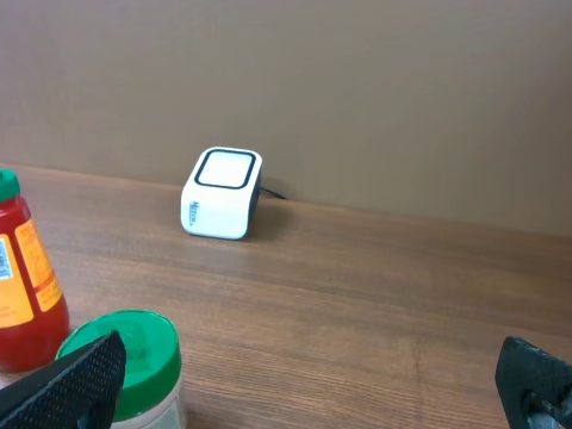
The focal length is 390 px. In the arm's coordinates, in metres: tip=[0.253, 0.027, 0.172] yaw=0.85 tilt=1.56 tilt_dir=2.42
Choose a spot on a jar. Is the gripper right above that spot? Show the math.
Jar: at (149, 405)
Spot straight below the gripper: below the image
Gap right in the image ≈ -0.076 m
Gap up in the image ≈ 0.068 m
Image right, in the arm's axes = (cos(yaw), sin(yaw)) = (cos(0.85), sin(0.85)) = (0.660, 0.751)
Image up, in the arm's axes = (-sin(yaw), cos(yaw)) = (-0.751, 0.660)
Move = gap right × image right + gap up × image up = -0.076 × (0.660, 0.751) + 0.068 × (-0.751, 0.660) = (-0.101, -0.012) m
New position = tip + move = (0.253, 0.027) + (-0.101, -0.012) = (0.152, 0.015) m
Distance to move = √((-0.101)² + (-0.012)²) = 0.102 m
Lined up (within 0.02 m)? 0.102 ≥ 0.02, so no
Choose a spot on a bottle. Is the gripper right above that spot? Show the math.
Bottle: at (17, 310)
Spot straight below the gripper: below the image
Gap right in the image ≈ -0.200 m
Gap up in the image ≈ 0.144 m
Image right, in the arm's axes = (cos(yaw), sin(yaw)) = (cos(0.85), sin(0.85)) = (0.660, 0.751)
Image up, in the arm's axes = (-sin(yaw), cos(yaw)) = (-0.751, 0.660)
Move = gap right × image right + gap up × image up = -0.200 × (0.660, 0.751) + 0.144 × (-0.751, 0.660) = (-0.240, -0.055) m
New position = tip + move = (0.253, 0.027) + (-0.240, -0.055) = (0.013, -0.028) m
Distance to move = √((-0.240)² + (-0.055)²) = 0.246 m
Lined up (within 0.02 m)? 0.246 ≥ 0.02, so no
